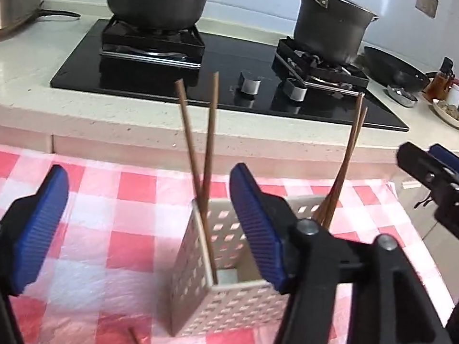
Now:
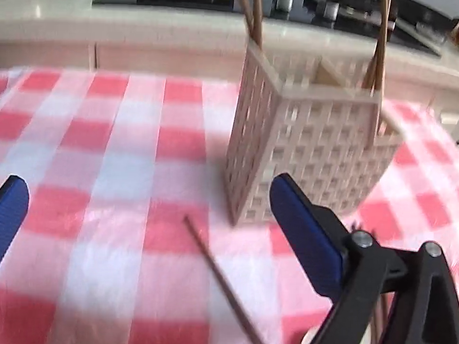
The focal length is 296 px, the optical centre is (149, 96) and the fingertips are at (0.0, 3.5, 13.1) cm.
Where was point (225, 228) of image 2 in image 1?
[166, 337]
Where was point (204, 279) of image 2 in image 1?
out of view
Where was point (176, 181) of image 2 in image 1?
[125, 289]
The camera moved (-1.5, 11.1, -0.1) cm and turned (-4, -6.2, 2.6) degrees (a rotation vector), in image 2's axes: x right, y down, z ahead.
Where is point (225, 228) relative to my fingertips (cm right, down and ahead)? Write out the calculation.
Same point in image 1: (166, 337)
Lens distortion: too large to triangulate
Depth: about 24.2 cm
Right of the camera: about 6.9 cm
Down from the camera: about 12.0 cm
From the fingertips = (right, down, depth) - fingertips = (6.9, 12.0, 24.2) - (0.0, 3.5, 13.1) = (6.9, 8.5, 11.1) cm
Would closing now pinch that exact spot? no
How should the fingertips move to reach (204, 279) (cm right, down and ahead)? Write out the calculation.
Same point in image 1: out of view, so can't triangulate
Depth: about 19.9 cm
Right of the camera: about 4.3 cm
Down from the camera: about 14.5 cm
From the fingertips = (right, down, depth) - fingertips = (4.3, 14.5, 19.9) - (0.0, 3.5, 13.1) = (4.3, 11.0, 6.8) cm
Would closing now pinch that exact spot? no
